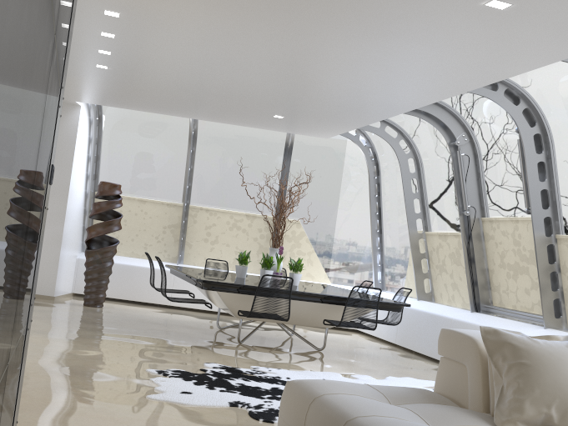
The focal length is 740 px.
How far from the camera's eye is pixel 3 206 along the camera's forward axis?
3.59 ft

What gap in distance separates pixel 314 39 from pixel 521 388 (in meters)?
3.54

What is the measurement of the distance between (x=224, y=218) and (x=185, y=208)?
66cm

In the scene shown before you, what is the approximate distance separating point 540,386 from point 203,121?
913cm

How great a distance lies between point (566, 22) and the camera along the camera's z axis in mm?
4827

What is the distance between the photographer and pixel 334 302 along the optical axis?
8218mm

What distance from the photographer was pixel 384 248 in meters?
12.4

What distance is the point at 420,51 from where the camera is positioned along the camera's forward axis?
5934 mm

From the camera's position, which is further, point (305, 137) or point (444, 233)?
point (305, 137)

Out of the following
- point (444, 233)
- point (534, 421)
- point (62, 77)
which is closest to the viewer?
point (62, 77)

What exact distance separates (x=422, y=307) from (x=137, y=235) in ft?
16.5

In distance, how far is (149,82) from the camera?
28.6 ft

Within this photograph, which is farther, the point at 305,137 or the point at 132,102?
the point at 305,137

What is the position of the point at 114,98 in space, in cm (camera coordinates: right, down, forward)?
(-227, -153, 1016)

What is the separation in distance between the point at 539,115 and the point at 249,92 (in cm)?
317

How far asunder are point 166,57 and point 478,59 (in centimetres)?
310

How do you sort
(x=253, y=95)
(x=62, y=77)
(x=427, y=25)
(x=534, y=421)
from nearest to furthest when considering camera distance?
(x=62, y=77), (x=534, y=421), (x=427, y=25), (x=253, y=95)

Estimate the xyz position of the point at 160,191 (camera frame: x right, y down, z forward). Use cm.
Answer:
(-203, -35, 1235)

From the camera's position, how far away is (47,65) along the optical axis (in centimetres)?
164

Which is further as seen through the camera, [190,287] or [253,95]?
[190,287]

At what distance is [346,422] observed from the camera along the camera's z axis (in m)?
3.23

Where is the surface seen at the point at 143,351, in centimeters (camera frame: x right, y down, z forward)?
(-139, 137, 734)

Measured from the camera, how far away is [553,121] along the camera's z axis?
759 cm
